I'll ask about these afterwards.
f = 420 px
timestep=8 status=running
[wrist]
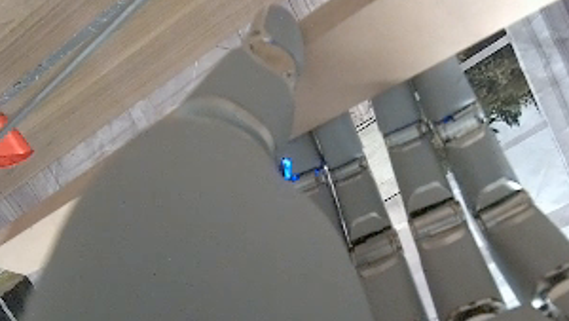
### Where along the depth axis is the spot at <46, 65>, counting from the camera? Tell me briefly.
The spot at <46, 65> sits about 452 mm away.

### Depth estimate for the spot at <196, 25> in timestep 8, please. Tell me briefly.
About 577 mm.

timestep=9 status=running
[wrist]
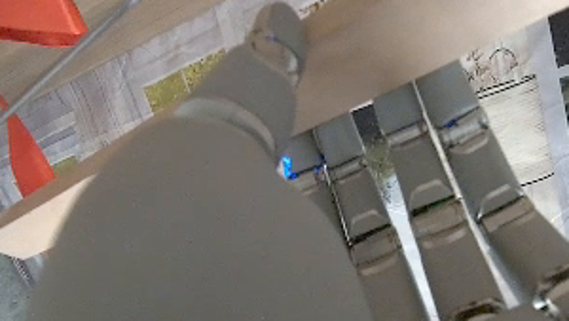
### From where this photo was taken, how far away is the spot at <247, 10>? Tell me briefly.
It's roughly 597 mm from the lens.

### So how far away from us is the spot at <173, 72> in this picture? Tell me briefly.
Somewhere near 661 mm.

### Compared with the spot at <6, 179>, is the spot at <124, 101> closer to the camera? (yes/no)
yes

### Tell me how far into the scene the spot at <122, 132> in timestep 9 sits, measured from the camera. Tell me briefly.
About 720 mm from the camera.

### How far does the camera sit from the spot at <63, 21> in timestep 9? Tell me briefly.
Looks like 405 mm.

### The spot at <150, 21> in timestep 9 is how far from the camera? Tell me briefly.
589 mm.

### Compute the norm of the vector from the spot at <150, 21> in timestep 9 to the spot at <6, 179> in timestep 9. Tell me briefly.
About 473 mm apart.

